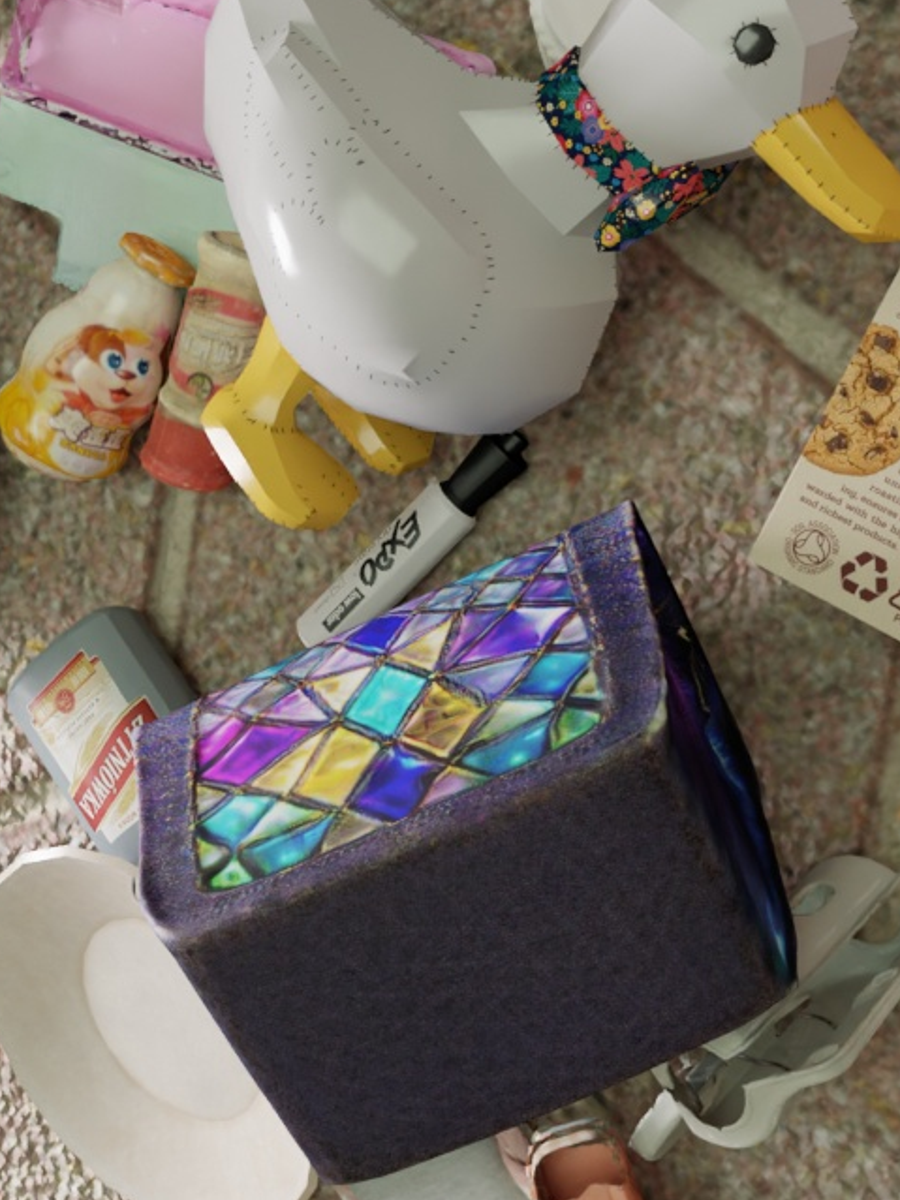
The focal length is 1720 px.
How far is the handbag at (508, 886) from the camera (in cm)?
61.1
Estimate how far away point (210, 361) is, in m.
0.708
